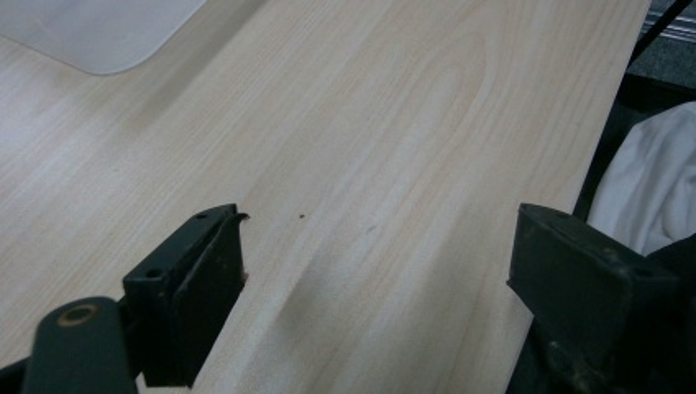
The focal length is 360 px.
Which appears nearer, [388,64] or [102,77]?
[388,64]

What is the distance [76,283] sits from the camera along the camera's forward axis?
0.138m

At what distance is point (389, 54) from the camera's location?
168 mm

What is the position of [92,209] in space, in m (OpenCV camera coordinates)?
(-0.110, 0.005, 0.153)

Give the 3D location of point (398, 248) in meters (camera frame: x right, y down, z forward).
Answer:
(0.018, 0.018, 0.126)

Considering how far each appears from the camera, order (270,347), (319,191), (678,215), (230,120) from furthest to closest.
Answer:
1. (678,215)
2. (230,120)
3. (319,191)
4. (270,347)

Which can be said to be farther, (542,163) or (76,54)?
(76,54)

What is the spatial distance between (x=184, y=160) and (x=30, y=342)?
8.3 cm

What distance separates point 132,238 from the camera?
143mm

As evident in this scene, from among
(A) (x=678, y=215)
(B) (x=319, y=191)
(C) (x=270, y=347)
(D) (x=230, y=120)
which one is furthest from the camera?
(A) (x=678, y=215)

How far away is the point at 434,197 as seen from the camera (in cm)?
13.3

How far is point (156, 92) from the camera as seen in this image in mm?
179

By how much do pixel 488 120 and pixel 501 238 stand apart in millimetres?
50

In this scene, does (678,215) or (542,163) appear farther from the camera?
(678,215)

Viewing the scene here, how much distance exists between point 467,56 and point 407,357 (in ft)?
0.422

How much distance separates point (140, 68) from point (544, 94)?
19.9cm

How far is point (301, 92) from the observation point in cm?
16.5

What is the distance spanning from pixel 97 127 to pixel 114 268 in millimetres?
79

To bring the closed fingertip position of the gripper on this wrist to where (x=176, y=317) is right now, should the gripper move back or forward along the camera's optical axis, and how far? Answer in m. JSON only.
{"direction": "back", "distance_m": 0.050}

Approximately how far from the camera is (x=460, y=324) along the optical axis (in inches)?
4.44

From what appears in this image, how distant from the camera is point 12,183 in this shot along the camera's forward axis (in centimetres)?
16.6

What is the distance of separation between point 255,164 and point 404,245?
0.071m

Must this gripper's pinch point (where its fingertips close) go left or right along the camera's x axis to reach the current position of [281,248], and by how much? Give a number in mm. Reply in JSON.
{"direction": "left", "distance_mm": 34}

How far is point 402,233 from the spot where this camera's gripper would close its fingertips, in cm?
1.9

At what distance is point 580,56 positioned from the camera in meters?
0.151

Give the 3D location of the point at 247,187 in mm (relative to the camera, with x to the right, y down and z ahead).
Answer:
(-42, -4, 146)

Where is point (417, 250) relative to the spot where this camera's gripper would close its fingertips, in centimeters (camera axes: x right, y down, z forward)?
(1.5, 1.1, 1.2)
